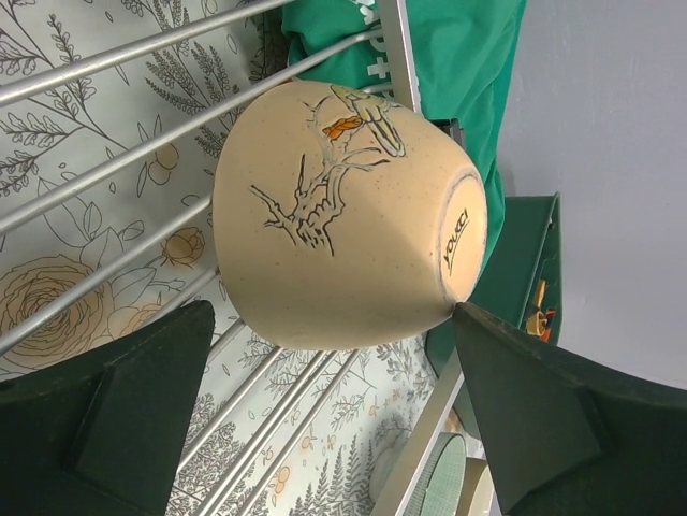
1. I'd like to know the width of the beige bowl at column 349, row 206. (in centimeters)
9.2 cm
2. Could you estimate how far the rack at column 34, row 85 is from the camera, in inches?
4.8 in
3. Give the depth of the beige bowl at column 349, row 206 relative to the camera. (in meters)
0.116 m
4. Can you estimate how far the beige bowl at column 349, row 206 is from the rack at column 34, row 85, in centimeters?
9.8 cm
